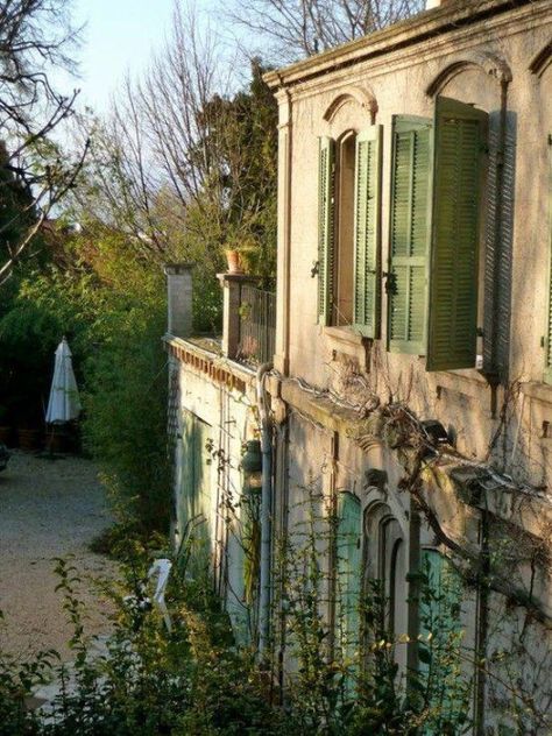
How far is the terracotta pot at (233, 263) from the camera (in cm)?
1601.6
